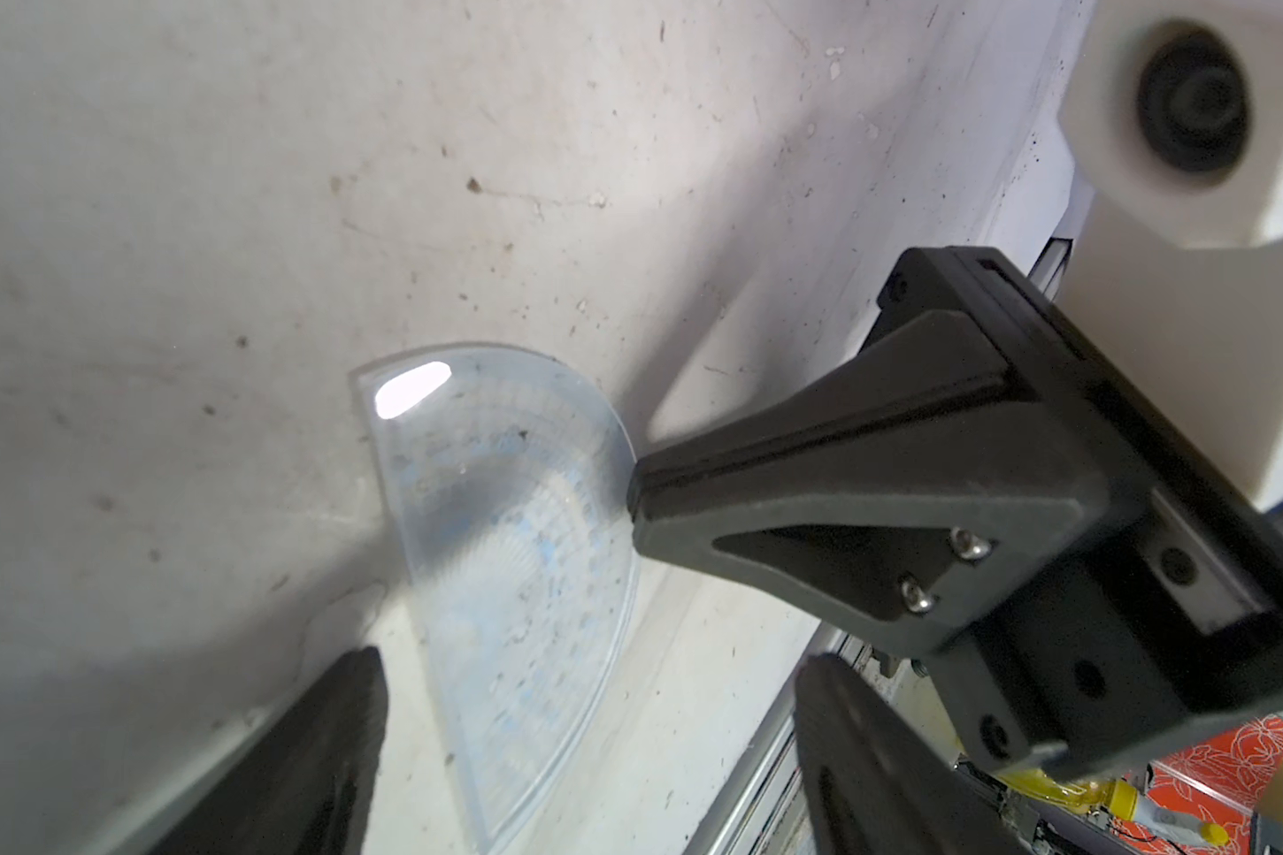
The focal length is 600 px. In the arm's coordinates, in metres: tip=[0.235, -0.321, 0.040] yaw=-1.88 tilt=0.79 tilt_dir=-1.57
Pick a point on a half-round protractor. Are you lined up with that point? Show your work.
Half-round protractor: pixel (514, 561)
Spot straight below the gripper: (493, 600)
Offset right in the image ~ 0.004 m
Offset up in the image ~ 0.006 m
Image right, in the arm's axes = (cos(yaw), sin(yaw)) = (cos(-1.88), sin(-1.88)) = (-0.304, -0.953)
Image up, in the arm's axes = (-sin(yaw), cos(yaw)) = (0.953, -0.304)
Move = offset right * image right + offset up * image up = 0.004 * (-0.304, -0.953) + 0.006 * (0.953, -0.304) = (0.005, -0.006) m
New position = tip + move = (0.235, -0.321) + (0.005, -0.006) = (0.240, -0.327) m
Distance to move = sqrt(0.005**2 + (-0.006)**2) = 0.008 m
Lined up (within 0.02 m)? 0.008 < 0.02, so yes
